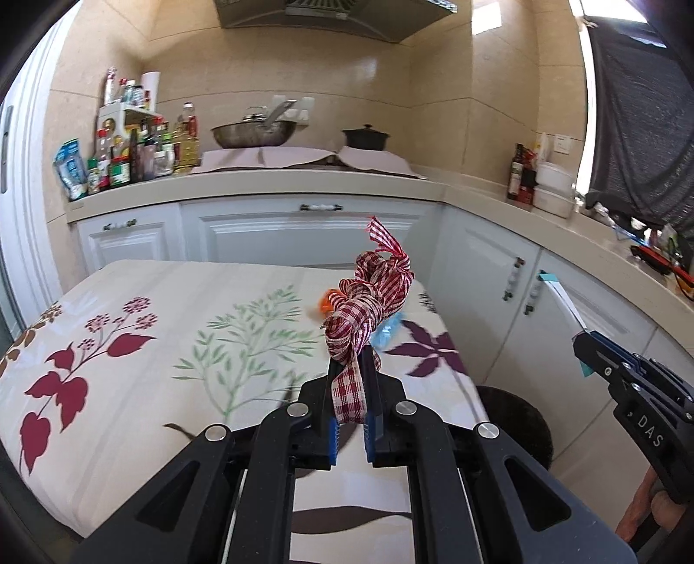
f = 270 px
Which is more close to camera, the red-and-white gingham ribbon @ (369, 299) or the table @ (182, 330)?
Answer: The red-and-white gingham ribbon is closer to the camera.
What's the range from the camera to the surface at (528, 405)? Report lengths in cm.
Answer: It's about 44.0 centimetres away.
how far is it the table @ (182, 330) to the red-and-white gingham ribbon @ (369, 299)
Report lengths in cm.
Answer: Approximately 30.9 centimetres.
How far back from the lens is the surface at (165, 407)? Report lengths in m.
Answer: Roughly 0.202 metres from the viewpoint.
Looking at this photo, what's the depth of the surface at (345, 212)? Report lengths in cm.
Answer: 73.3 centimetres.
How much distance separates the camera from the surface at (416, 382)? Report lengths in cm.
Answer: The depth is 28.1 centimetres.
